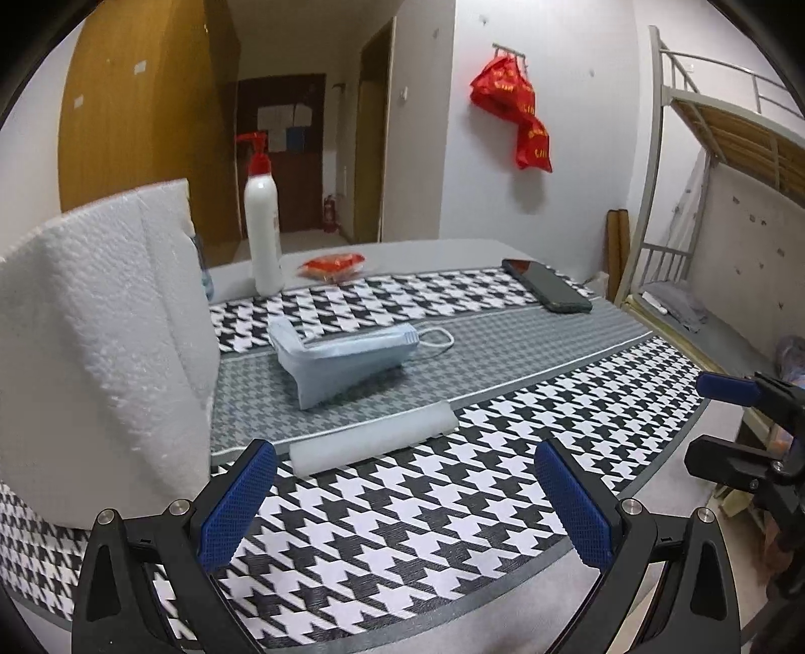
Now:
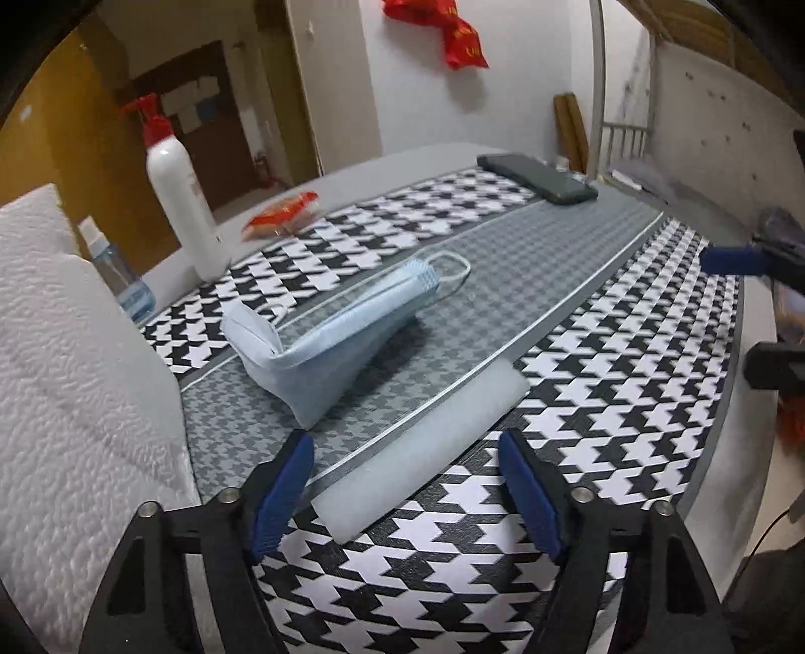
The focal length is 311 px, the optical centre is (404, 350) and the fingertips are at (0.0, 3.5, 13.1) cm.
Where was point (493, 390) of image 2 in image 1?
[431, 419]
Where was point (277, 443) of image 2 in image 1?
[279, 412]
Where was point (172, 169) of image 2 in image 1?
[263, 202]
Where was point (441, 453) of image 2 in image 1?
[380, 446]
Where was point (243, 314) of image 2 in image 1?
[285, 323]
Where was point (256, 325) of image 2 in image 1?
[294, 334]
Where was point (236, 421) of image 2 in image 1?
[256, 391]
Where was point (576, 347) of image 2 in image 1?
[509, 412]
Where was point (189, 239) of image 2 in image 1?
[258, 258]
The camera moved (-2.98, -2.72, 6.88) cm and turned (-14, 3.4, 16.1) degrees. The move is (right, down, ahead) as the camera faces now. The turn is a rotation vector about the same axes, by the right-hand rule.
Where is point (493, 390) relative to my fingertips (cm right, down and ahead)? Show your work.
Same point in image 1: (431, 419)
Lens distortion: small
Corrected for the turn = (431, 419) rotated by (14, -3.4, -16.1) degrees = (419, 335)
Shift in x = 419 - 493 = -74 px
Pixels from centre = 419 - 404 = 15 px
Depth = (focal length · move right - pixels from centre · move ahead) / shift = (311 · (-2.98) - 15 · 6.88) / (-74) = (-926.78 - 103.2) / (-74) = -1029.98 / (-74) = 13.9 cm
Right of the camera ≈ 4.1 cm
Down from the camera ≈ 1.9 cm
Offset = (right, down, depth) - fingertips = (4.1, 1.9, 13.9) - (0.0, 3.5, 13.1) = (4.1, -1.6, 0.8) cm
Would the fingertips close on that exact spot? maybe
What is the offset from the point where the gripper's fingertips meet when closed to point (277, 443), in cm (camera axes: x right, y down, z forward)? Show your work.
Same point in image 1: (279, 412)
Lens distortion: small
Corrected for the turn = (279, 412) rotated by (14, -3.4, -16.1) degrees = (273, 371)
Shift in y = 371 - 443 = -72 px
Pixels from centre = 371 - 350 = 21 px
Depth = (focal length · move down - pixels from centre · move ahead) / shift = (311 · (-2.72) - 21 · 6.88) / (-72) = (-845.92 - 144.48) / (-72) = -990.4 / (-72) = 13.8 cm
Right of the camera ≈ -6.2 cm
Down from the camera ≈ 4.6 cm
Offset = (right, down, depth) - fingertips = (-6.2, 4.6, 13.8) - (0.0, 3.5, 13.1) = (-6.2, 1.1, 0.7) cm
Would the fingertips close on that exact spot? no
